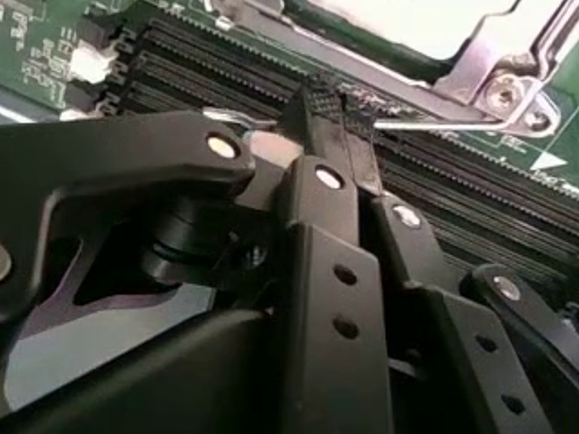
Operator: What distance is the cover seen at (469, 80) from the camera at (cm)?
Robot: 16.6 cm
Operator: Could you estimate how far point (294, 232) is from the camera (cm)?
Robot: 9.8 cm
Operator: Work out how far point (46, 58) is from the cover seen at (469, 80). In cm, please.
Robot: 11.5 cm
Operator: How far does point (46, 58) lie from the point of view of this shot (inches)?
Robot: 7.8 in
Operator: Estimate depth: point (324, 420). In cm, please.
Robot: 6.9 cm
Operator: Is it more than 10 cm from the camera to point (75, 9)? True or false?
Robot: true
